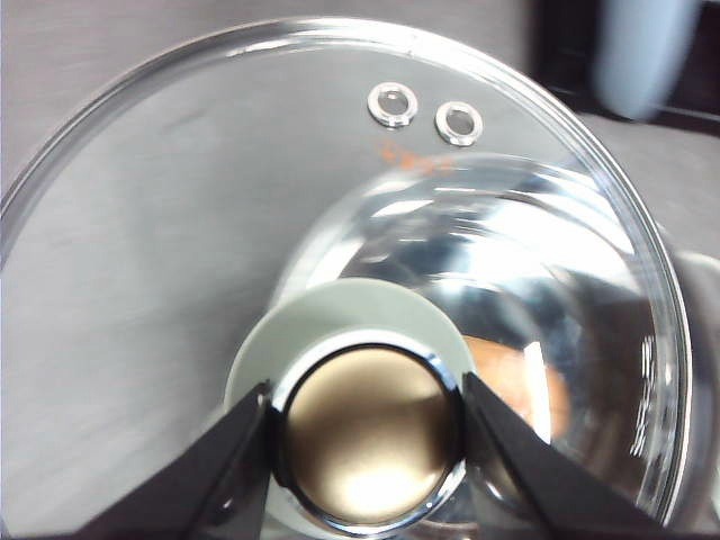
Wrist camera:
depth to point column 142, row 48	16.0 inches
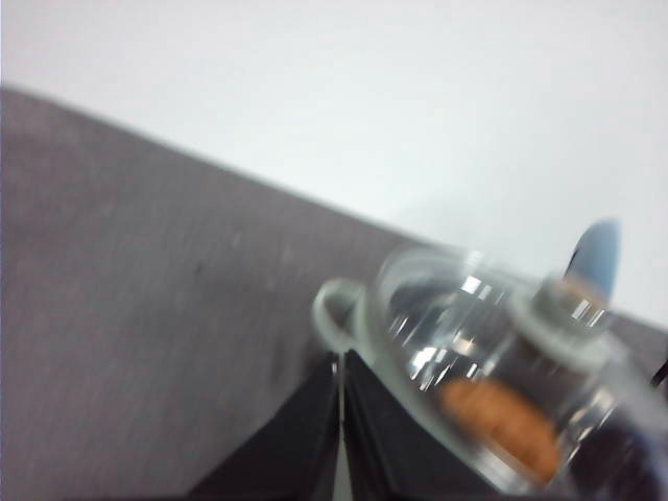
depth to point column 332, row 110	28.3 inches
